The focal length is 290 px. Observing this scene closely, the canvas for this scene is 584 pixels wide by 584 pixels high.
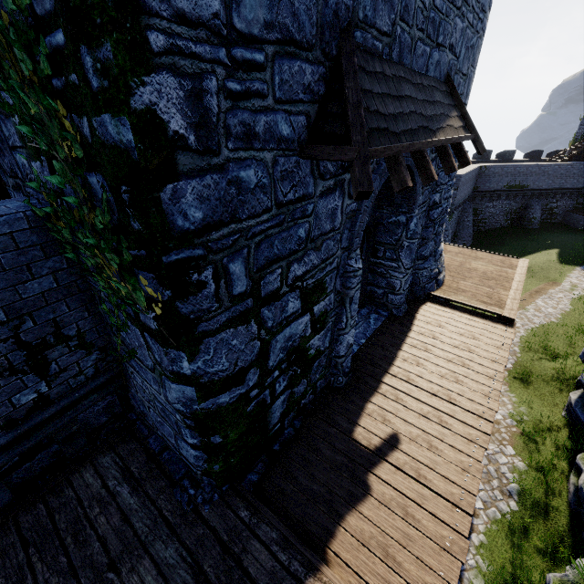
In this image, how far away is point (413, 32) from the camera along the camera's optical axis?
4500mm

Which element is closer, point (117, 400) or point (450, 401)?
point (117, 400)

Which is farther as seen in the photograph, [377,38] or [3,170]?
[3,170]

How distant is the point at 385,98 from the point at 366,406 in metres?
5.20

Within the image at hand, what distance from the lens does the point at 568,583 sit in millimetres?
6668

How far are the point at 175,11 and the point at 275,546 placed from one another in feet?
18.1

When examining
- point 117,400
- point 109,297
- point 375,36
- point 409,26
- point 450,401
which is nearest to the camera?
point 109,297

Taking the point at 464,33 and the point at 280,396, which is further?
the point at 464,33

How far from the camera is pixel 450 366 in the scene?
6750 mm

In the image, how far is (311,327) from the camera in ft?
15.9

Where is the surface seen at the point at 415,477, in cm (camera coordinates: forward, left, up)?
(464, -196, -295)

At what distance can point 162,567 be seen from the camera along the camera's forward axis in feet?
11.9

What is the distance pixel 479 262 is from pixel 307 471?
34.6 feet

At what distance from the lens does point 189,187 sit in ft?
7.79

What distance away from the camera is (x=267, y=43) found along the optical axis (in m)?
2.54

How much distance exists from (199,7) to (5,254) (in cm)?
313

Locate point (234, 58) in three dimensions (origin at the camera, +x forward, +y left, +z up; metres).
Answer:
(2.34, 0.46, 1.87)

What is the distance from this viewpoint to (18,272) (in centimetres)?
330

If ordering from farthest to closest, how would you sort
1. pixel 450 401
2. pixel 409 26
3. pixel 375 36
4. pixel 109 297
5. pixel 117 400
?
pixel 450 401, pixel 117 400, pixel 409 26, pixel 375 36, pixel 109 297

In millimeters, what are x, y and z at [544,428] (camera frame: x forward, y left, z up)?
(11336, -9795, -5296)

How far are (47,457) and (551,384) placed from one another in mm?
17832

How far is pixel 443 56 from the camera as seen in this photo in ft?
18.7

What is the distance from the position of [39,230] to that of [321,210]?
3.39 m
